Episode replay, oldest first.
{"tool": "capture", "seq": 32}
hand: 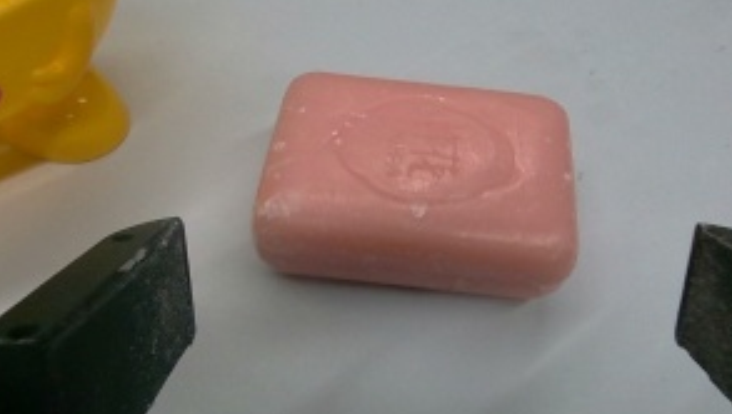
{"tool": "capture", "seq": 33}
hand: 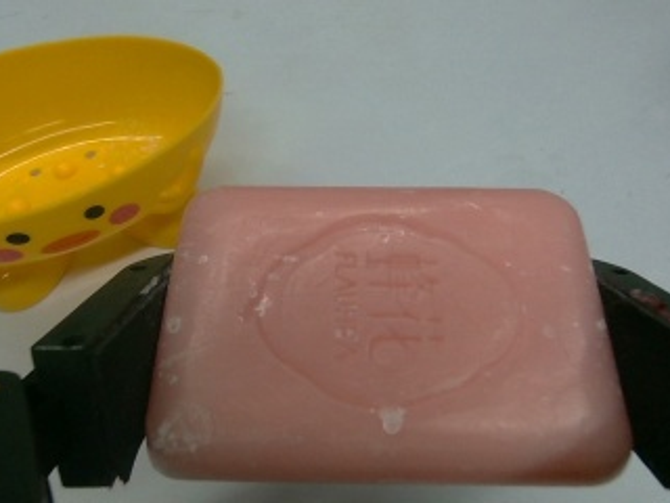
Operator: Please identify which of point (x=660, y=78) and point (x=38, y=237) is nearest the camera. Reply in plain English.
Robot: Between point (x=660, y=78) and point (x=38, y=237), the one that comes first in depth is point (x=38, y=237).
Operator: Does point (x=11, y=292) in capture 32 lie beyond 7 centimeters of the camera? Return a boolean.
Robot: True
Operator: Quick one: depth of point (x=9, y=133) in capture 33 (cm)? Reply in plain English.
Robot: The camera is separated from point (x=9, y=133) in capture 33 by 16.3 centimeters.
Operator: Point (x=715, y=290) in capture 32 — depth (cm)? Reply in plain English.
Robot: The image puts point (x=715, y=290) in capture 32 at a depth of 7.9 centimeters.
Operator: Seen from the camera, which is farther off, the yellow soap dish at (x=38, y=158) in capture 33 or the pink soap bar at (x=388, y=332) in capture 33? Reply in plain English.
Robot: Given the yellow soap dish at (x=38, y=158) in capture 33 and the pink soap bar at (x=388, y=332) in capture 33, the farther one from the lens is the yellow soap dish.
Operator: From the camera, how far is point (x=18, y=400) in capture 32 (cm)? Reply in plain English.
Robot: The camera is separated from point (x=18, y=400) in capture 32 by 6.0 centimeters.
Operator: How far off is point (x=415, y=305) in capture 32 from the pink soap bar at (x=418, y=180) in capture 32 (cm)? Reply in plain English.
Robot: The real-world distance between the pink soap bar at (x=418, y=180) in capture 32 and point (x=415, y=305) in capture 32 is approximately 3.4 centimeters.
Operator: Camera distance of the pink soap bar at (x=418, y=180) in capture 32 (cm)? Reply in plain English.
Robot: Judging by eye, the pink soap bar at (x=418, y=180) in capture 32 is 12.7 centimeters from the camera.
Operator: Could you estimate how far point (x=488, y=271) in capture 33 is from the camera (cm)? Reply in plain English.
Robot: Along the camera's viewing axis, point (x=488, y=271) in capture 33 is 7.6 centimeters out.
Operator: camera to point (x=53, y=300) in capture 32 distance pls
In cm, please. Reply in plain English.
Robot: The camera sees point (x=53, y=300) in capture 32 at a depth of 6.7 centimeters.
